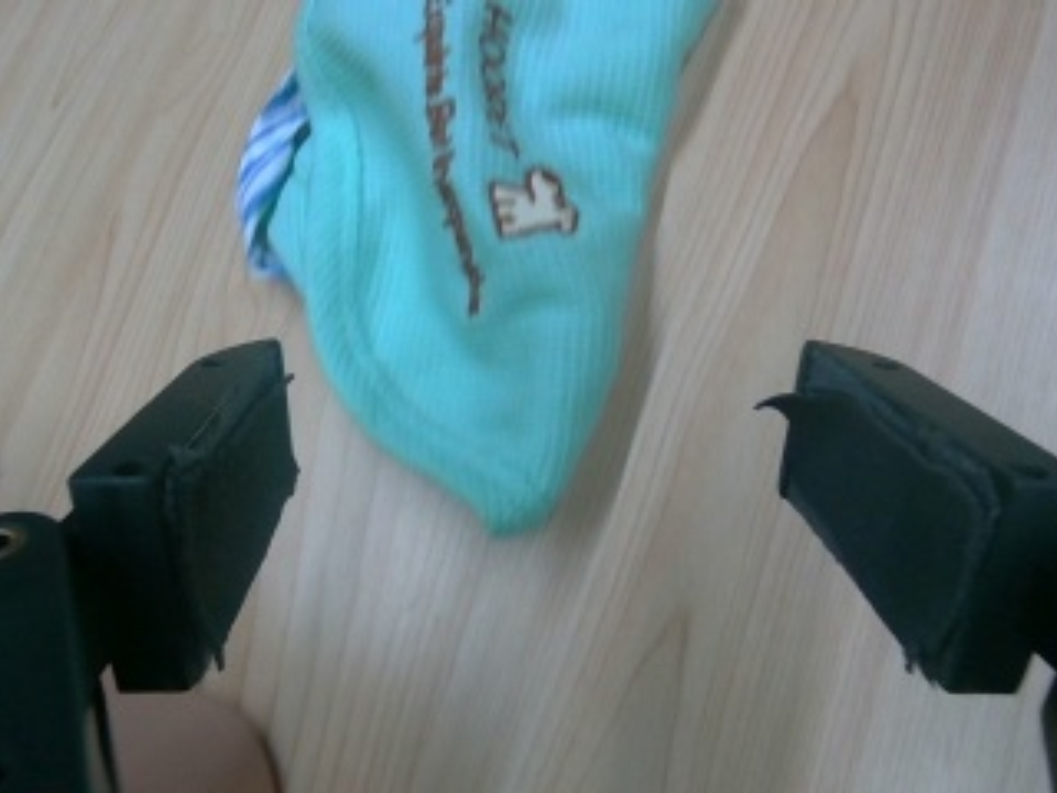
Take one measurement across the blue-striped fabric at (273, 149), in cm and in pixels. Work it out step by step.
Real size ≈ 6.3 cm
Edge pixels: (252, 269), (287, 74)
Size in the image = √((287 − 252)² + (269 − 74)²) = 198 px
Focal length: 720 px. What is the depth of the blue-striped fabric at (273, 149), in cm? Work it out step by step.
Distance from the camera = focal length × real size / size in the image = 720 × 6.3 / 198 = 22.9 cm
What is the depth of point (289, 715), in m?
0.194
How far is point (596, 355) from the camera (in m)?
0.172
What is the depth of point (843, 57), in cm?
19.4
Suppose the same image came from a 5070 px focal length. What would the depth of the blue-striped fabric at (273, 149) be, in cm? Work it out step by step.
Distance from the camera = focal length × real size / size in the image = 5070 × 6.3 / 198 = 161.3 cm
